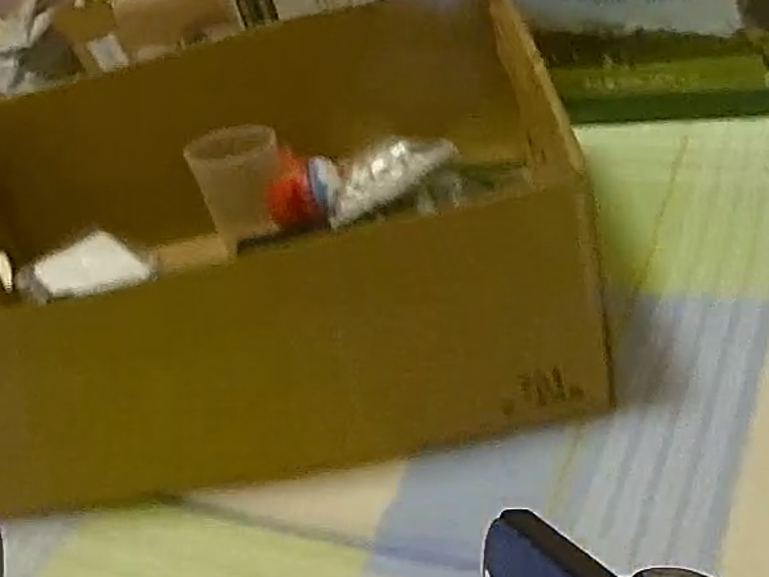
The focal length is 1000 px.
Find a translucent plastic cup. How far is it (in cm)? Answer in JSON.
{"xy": [235, 165], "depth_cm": 53.9}
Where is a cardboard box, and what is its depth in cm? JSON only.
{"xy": [413, 332], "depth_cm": 38.4}
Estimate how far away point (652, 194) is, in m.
0.52
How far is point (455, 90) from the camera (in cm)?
54.0
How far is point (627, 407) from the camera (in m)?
0.41
